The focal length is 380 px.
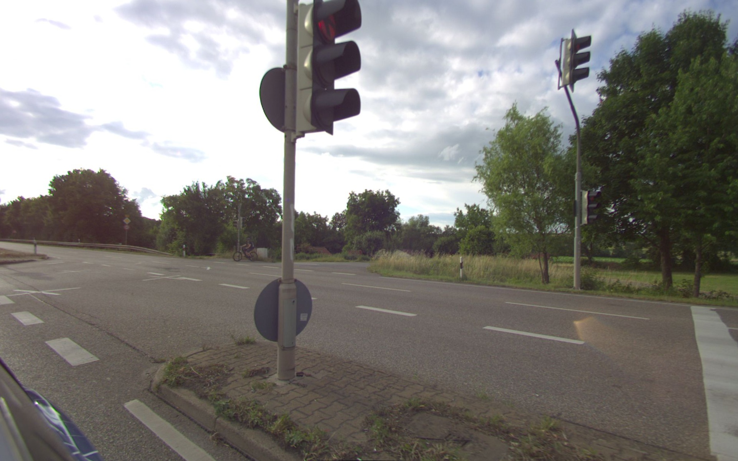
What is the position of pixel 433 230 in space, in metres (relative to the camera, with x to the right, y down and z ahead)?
(14.19, 0.33, 77.33)

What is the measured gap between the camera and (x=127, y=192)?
62419 mm

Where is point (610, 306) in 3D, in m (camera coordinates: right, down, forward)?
(6.18, 1.88, 9.59)

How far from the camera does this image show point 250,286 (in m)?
12.3

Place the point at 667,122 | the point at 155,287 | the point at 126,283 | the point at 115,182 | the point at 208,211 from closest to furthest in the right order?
the point at 155,287, the point at 126,283, the point at 667,122, the point at 208,211, the point at 115,182

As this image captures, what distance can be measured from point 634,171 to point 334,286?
41.9 feet

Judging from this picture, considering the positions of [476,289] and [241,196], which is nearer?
[476,289]

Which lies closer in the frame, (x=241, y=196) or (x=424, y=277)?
(x=424, y=277)

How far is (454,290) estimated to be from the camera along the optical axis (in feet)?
41.3

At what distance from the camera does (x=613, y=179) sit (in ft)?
59.2

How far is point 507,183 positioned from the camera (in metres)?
19.9

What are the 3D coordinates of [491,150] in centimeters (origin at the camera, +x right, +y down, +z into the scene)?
(621, -370, 1861)

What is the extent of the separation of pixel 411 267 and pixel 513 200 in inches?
248

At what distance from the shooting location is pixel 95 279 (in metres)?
13.6

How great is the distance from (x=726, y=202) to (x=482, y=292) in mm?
9308

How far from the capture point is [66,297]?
9.30 meters

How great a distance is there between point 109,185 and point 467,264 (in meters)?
60.8

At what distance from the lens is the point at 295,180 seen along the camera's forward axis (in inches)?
138

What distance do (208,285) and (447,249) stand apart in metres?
32.5

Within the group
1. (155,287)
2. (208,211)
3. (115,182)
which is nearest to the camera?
(155,287)

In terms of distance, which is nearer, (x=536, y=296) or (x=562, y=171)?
(x=536, y=296)

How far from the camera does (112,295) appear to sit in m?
9.73

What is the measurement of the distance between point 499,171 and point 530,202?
2.11 metres
